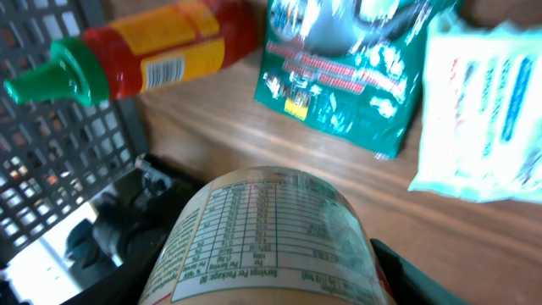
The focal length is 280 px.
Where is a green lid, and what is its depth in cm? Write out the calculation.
Position in the image: (69, 77)
Edge pixels: (56, 97), (58, 40)
Span in pixels = √((58 - 56)² + (97 - 40)²) = 57 px
True span ≈ 3.4 cm
Distance from the camera = focal length · true span / span in pixels = 280 · 3.4 / 57 = 16.7 cm
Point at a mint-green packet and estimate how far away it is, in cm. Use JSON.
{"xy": [340, 80], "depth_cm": 20.8}
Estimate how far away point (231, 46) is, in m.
0.226
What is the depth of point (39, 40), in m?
0.329
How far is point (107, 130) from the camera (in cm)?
43.7
